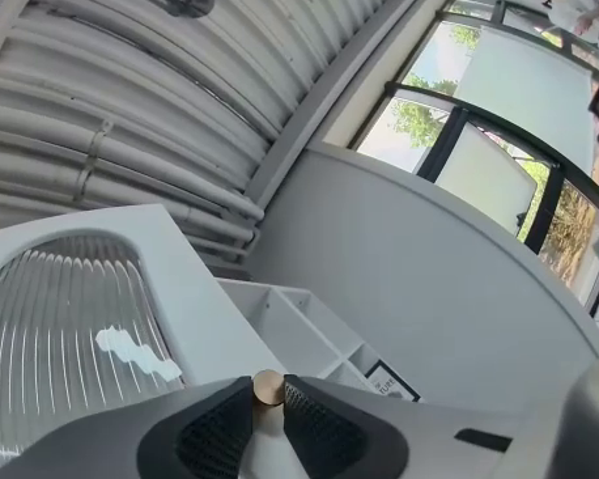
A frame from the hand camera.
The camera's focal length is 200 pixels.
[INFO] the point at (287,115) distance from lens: 5.0 ft
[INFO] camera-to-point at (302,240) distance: 4.3 ft
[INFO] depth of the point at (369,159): 4.1 ft
